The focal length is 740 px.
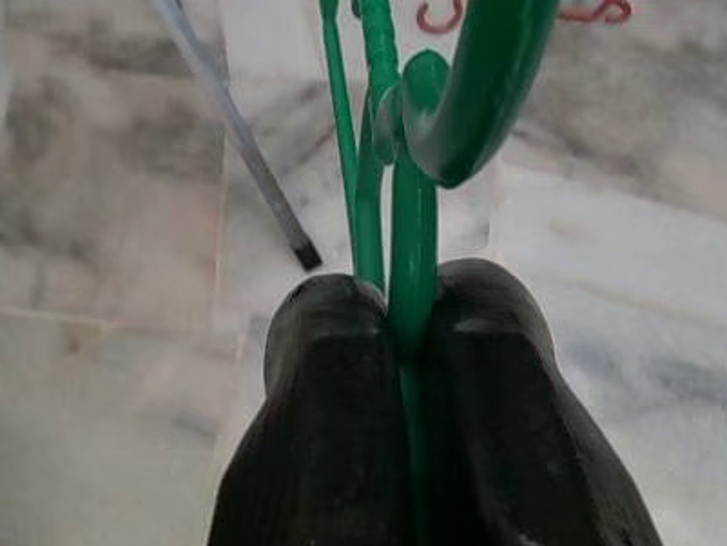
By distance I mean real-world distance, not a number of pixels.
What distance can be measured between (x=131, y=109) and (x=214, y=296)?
28.9cm

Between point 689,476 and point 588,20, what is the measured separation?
1.777ft

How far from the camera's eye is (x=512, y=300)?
0.080 m

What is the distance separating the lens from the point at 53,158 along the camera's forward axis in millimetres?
904

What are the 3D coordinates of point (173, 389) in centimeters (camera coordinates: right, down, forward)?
(-19.9, 12.1, 77.0)

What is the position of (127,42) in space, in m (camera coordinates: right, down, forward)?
(-0.313, -0.306, 0.966)

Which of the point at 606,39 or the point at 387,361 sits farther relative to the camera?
the point at 606,39

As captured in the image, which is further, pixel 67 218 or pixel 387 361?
pixel 67 218

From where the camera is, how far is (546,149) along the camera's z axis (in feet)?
2.744

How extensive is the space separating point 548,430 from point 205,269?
781 mm

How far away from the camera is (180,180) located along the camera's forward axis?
0.871 meters

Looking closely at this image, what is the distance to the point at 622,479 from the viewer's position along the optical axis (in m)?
0.064

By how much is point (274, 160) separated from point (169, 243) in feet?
0.511

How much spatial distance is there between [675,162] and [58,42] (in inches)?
31.27

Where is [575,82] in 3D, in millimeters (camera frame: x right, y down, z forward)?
(249, -224, 868)

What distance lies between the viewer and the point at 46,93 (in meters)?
0.946

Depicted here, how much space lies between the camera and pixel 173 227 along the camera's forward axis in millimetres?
847

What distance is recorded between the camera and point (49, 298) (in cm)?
82.9

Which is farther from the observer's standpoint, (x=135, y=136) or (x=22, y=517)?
(x=135, y=136)

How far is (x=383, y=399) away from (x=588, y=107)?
85.2cm

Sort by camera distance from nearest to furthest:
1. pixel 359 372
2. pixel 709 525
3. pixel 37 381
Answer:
pixel 359 372 → pixel 709 525 → pixel 37 381

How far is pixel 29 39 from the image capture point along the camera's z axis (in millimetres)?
988

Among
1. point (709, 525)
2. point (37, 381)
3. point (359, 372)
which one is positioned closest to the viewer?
point (359, 372)
